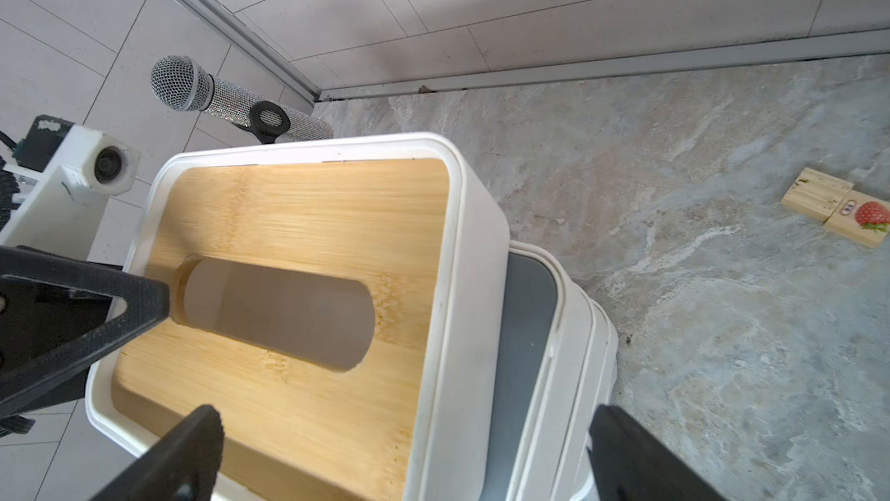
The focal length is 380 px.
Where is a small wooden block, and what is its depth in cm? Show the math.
Pixel: (818, 191)
Endpoints: (807, 214), (825, 174)
Size in pixels = sqrt((825 - 807)^2 + (214 - 174)^2) = 44 px
Physical size: about 3.6 cm
Distance from the camera = focal length * physical size / size in pixels = 380 * 3.6 / 44 = 31.1 cm
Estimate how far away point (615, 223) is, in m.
0.394
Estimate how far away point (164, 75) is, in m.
0.363
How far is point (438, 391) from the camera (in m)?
0.112
